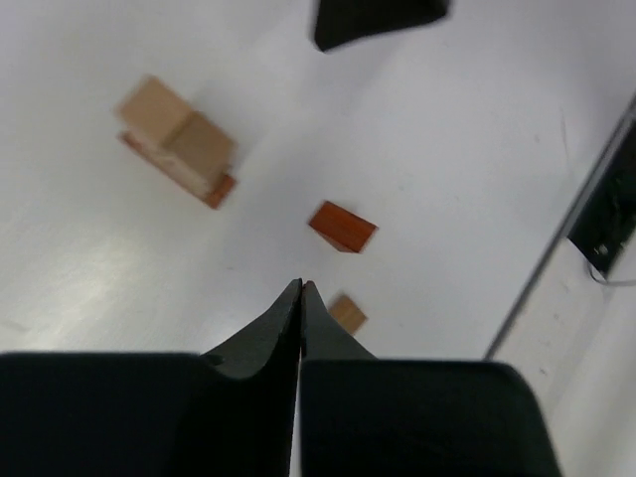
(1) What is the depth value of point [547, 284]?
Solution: Point [547, 284] sits about 45.6 cm away.
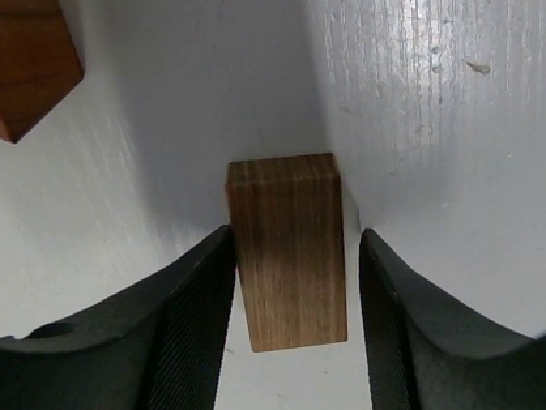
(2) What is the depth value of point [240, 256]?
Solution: Point [240, 256] sits about 14.5 cm away.
